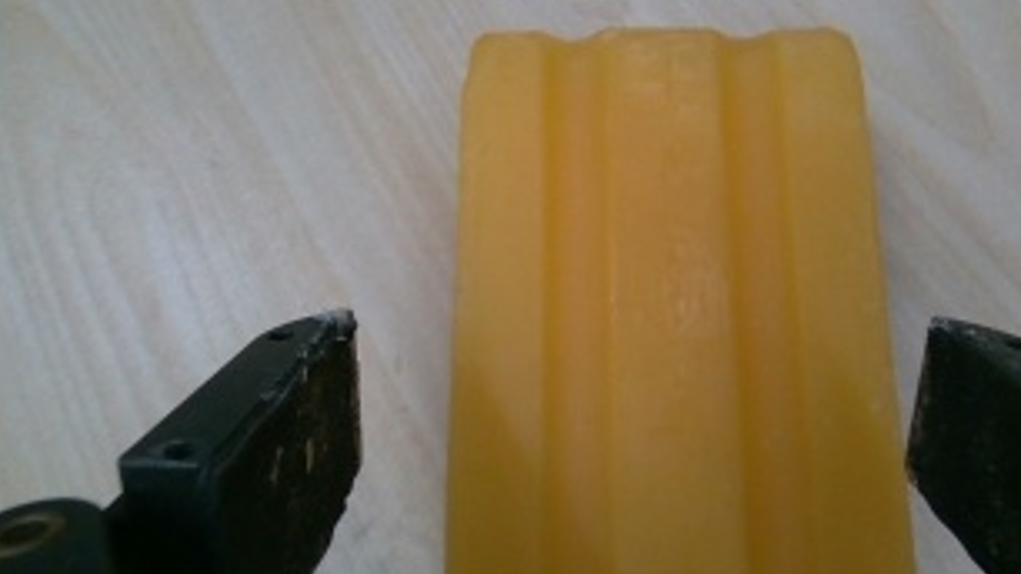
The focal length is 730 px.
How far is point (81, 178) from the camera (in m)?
0.16
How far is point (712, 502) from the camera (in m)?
0.11
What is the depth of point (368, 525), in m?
0.14
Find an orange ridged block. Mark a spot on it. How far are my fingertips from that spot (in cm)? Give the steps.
Where the fingertips would meet: at (620, 338), depth: about 11.2 cm
Orange ridged block: at (682, 362), depth: about 11.8 cm
Ahead = object depth - fingertip depth = 11.8 - 11.2 = 0.6 cm
Right of the fingertips: about 1.1 cm
Down from the fingertips: about 0.4 cm
Total distance = sqrt(ahead^2 + right^2 + down^2) = sqrt(0.6^2 + 1.1^2 + 0.4^2) = 1.3 cm
